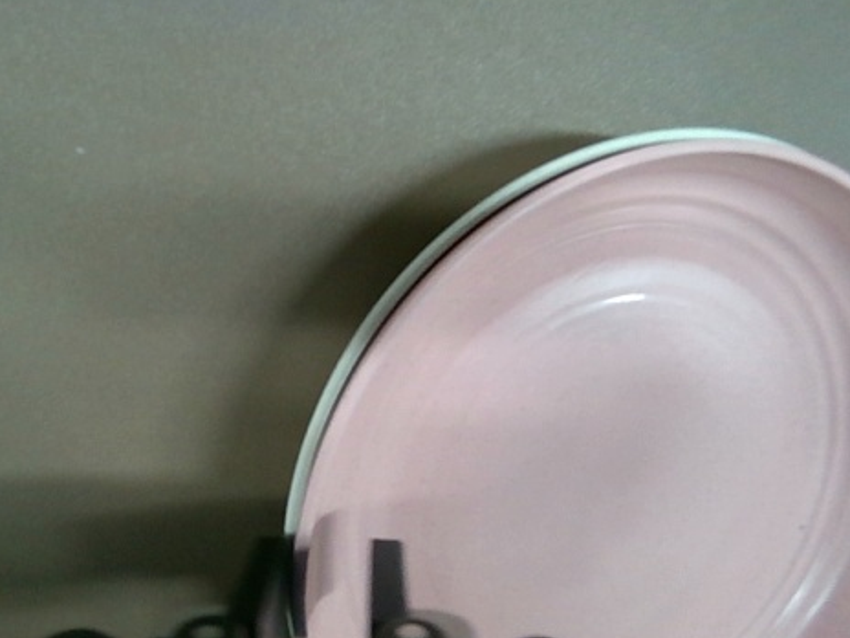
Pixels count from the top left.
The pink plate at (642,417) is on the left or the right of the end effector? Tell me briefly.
For the pink plate at (642,417), it's right.
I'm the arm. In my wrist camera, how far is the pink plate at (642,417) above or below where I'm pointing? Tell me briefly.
Around 1.5 in up, I think.
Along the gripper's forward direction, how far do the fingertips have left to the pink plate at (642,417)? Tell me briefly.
Close to 1.2 in.
